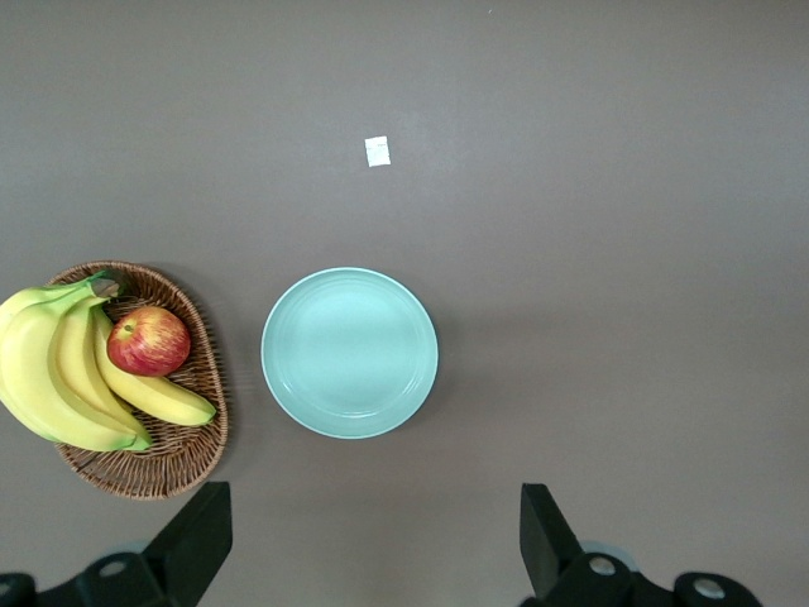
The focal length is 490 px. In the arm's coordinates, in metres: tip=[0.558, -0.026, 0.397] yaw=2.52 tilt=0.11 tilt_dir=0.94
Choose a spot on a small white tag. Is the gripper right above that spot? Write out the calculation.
Small white tag: at (377, 152)
Where the gripper would land: (399, 295)
Error right in the image ≈ -0.020 m
Error up in the image ≈ 0.155 m
Image right, in the arm's axes = (cos(yaw), sin(yaw)) = (cos(2.52), sin(2.52)) = (-0.813, 0.582)
Image up, in the arm's axes = (-sin(yaw), cos(yaw)) = (-0.582, -0.813)
Move = error right * image right + error up * image up = -0.020 * (-0.813, 0.582) + 0.155 * (-0.582, -0.813) = (-0.074, -0.138) m
Goal = tip + move = (0.558, -0.026) + (-0.074, -0.138) = (0.484, -0.164) m
Length of the move = sqrt((-0.074)^2 + (-0.138)^2) = 0.157 m
Lined up (within 0.02 m)? 0.157 >= 0.02, so no
